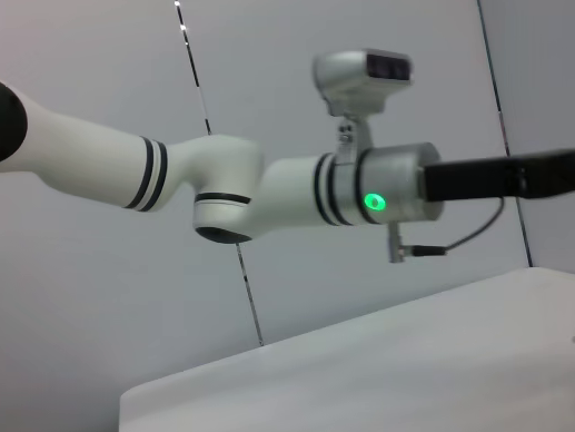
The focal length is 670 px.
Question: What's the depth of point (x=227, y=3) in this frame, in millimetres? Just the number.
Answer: 879

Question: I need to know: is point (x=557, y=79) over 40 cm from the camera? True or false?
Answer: true

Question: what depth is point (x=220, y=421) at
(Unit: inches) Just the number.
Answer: 26

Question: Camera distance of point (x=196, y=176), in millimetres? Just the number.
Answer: 581

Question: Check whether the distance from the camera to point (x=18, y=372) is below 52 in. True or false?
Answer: true

